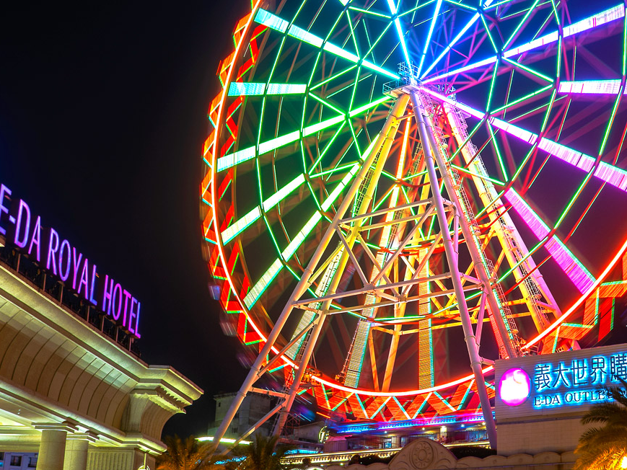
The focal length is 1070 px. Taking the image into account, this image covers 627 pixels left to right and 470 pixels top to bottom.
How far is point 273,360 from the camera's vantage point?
142 feet

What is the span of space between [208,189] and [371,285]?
6.93 m

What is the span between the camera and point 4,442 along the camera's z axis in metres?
36.9

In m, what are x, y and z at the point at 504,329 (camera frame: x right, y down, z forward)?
(6.94, 3.40, 38.45)

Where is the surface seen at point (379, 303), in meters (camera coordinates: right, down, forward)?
(2.52, 2.57, 40.19)

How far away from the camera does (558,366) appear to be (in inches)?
1857

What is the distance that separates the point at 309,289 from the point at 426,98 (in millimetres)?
10202

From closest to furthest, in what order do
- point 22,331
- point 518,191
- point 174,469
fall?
point 22,331, point 518,191, point 174,469

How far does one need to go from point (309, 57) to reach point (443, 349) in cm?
1455

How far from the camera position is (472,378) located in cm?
4515

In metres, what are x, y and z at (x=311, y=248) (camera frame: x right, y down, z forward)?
(-0.04, 0.49, 41.27)

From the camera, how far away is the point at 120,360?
1286 inches

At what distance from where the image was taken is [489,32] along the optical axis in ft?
113

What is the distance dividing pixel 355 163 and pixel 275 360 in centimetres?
895

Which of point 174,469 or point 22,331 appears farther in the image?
point 174,469

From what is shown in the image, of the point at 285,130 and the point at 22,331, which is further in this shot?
the point at 285,130

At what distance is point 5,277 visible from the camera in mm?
23992

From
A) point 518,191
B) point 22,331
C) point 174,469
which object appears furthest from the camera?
point 174,469

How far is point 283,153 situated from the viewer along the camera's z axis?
129 feet

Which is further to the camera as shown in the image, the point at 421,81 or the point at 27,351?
the point at 421,81

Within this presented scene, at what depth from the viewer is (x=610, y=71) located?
32253mm

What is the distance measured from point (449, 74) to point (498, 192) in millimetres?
4404

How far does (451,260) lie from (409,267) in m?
7.07
